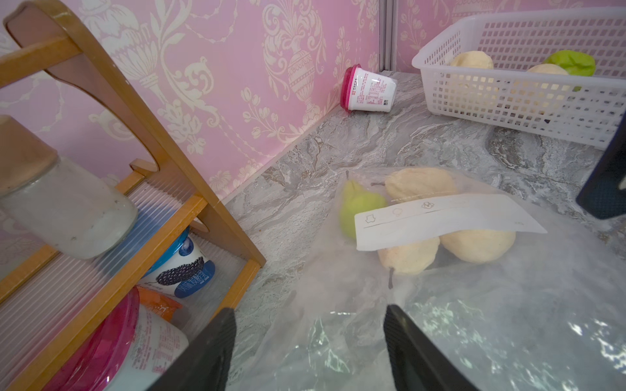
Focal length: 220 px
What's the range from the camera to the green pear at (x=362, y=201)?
282 millimeters.
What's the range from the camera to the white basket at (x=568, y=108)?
305 millimeters.
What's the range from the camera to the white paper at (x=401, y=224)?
200 millimeters.
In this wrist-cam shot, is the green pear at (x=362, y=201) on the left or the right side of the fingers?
Right.
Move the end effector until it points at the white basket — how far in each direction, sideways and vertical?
358 millimeters right, 48 millimeters up.
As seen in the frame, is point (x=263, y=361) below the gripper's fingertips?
Yes.
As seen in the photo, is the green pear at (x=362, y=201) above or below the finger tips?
Above.
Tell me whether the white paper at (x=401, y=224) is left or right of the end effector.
Right.
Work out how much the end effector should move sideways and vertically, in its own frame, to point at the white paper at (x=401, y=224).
82 millimeters right, 27 millimeters down.
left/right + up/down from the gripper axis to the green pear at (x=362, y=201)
66 millimeters right, 50 millimeters down.
